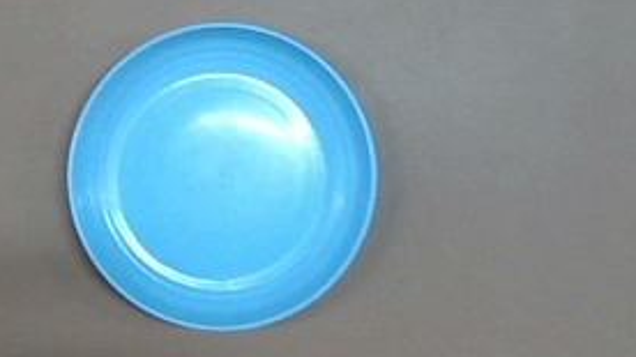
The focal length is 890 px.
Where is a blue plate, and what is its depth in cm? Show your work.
Position in the image: (224, 180)
Endpoints: (67, 176), (376, 176)
Apparent span = 376 - 67 = 309 px
Real span: about 19.8 cm
Distance = focal length * real span / apparent span = 890 * 19.8 / 309 = 57.0 cm
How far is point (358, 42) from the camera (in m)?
0.59
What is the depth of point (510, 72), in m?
0.59
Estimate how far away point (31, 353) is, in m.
0.60
